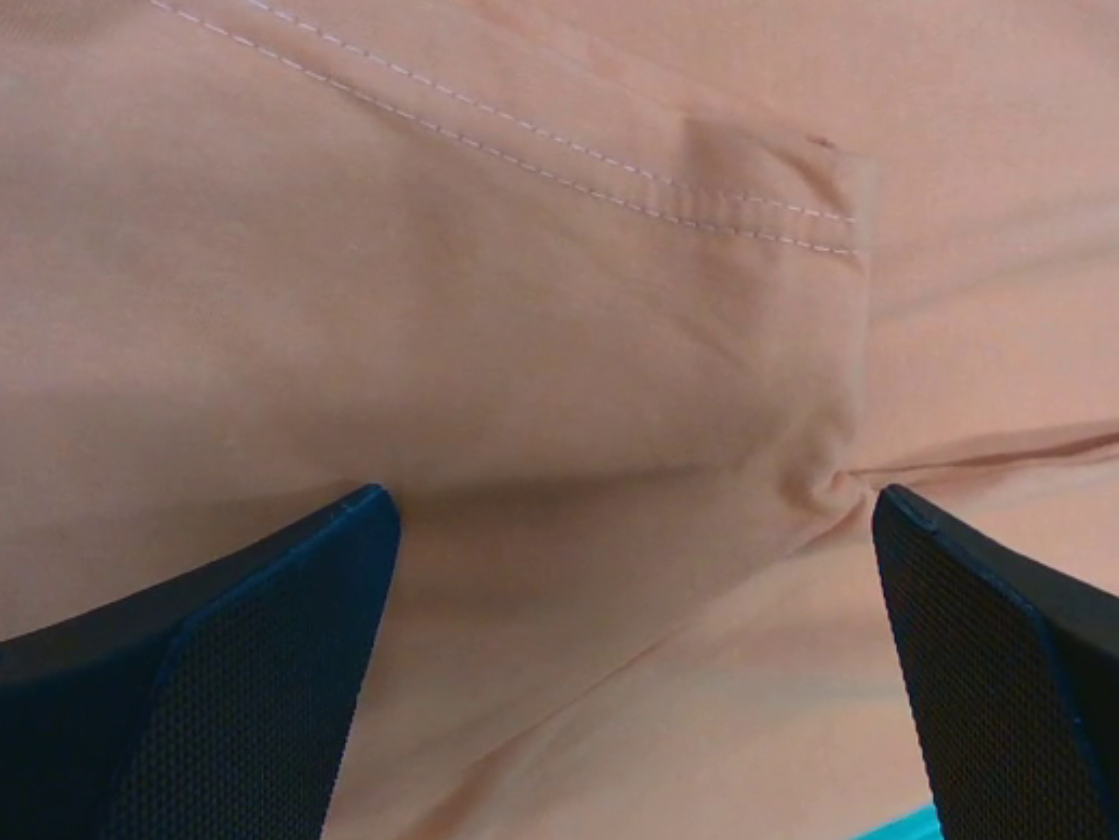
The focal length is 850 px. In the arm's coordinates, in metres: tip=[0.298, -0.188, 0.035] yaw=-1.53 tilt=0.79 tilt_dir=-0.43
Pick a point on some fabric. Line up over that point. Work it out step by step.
Fabric: pixel (435, 186)
Going straight down, the gripper lands at: (586, 475)
Error right in the picture ≈ -0.027 m
Error up in the picture ≈ 0.056 m
Picture right, in the arm's axes = (cos(yaw), sin(yaw)) = (cos(-1.53), sin(-1.53)) = (0.041, -0.999)
Picture up, in the arm's axes = (-sin(yaw), cos(yaw)) = (0.999, 0.041)
Move = error right × picture right + error up × picture up = -0.027 × (0.041, -0.999) + 0.056 × (0.999, 0.041) = (0.055, 0.029) m
New position = tip + move = (0.298, -0.188) + (0.055, 0.029) = (0.353, -0.159) m
Distance to move = √(0.055² + 0.029²) = 0.062 m
Lined up before the move (within 0.02 m)? 0.062 ≥ 0.02, so no
